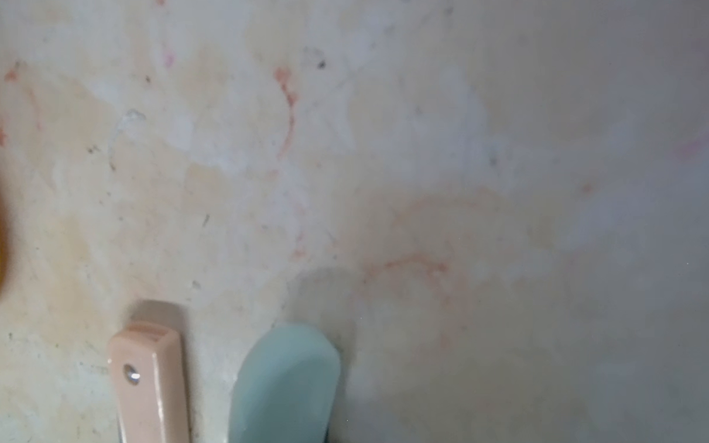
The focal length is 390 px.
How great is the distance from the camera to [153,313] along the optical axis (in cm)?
9.6

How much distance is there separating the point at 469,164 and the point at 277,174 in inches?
1.43

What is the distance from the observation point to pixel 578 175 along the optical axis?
7.1 centimetres

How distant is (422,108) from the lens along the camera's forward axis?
2.89 inches

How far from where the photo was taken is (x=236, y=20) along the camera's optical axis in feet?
0.25

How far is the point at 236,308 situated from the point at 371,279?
0.110 ft

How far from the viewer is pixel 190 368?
9.7 centimetres

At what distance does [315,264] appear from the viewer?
84 mm

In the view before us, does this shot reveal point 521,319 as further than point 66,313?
No

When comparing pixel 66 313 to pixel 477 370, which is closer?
pixel 477 370

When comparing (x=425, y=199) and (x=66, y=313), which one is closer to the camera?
(x=425, y=199)

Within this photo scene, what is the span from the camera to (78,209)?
0.09 m

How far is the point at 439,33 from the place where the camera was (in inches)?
2.77

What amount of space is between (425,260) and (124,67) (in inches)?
3.02

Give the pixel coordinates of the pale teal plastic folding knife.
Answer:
(284, 395)

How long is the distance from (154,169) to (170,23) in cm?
3.0

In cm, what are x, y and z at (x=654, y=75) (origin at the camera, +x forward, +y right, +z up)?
(6.7, 4.2, 2.0)

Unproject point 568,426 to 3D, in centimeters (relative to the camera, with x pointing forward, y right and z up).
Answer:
(8.1, 3.8, -3.5)
